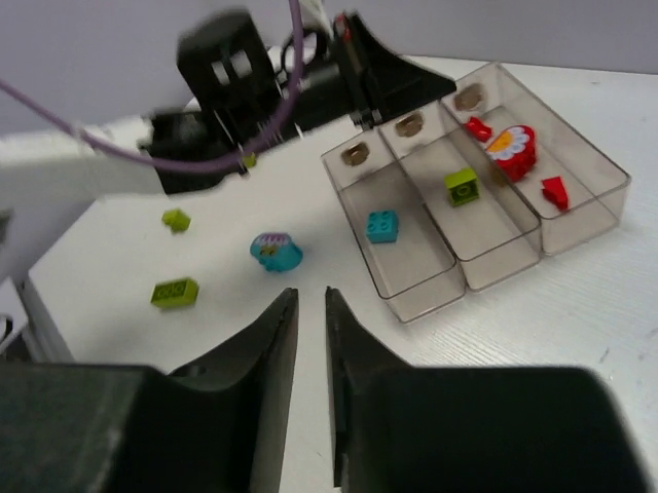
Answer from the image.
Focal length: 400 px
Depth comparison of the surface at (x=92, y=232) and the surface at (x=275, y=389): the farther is the surface at (x=92, y=232).
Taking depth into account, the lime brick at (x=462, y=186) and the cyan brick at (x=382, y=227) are 97 mm apart.
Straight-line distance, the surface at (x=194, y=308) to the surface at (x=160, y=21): 673 mm.
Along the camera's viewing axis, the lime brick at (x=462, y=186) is 441 mm out.
